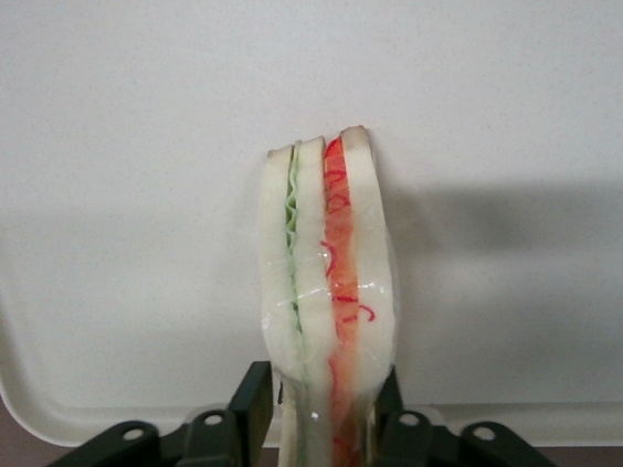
Quick sanity check: is the sandwich @ (326, 307) closer than 7.3 cm to the end effector tips? Yes or no?
yes
